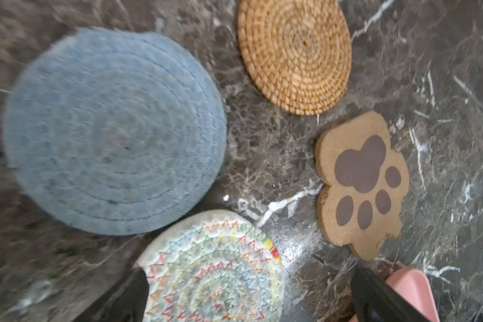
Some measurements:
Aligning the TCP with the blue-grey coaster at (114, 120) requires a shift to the left.
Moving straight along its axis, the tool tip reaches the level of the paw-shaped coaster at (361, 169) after 10cm.
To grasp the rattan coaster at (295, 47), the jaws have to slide right.
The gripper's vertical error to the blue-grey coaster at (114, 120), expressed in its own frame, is 6cm up.
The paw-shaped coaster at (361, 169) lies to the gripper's right.
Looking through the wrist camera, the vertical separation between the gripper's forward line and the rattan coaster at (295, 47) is 9cm up.
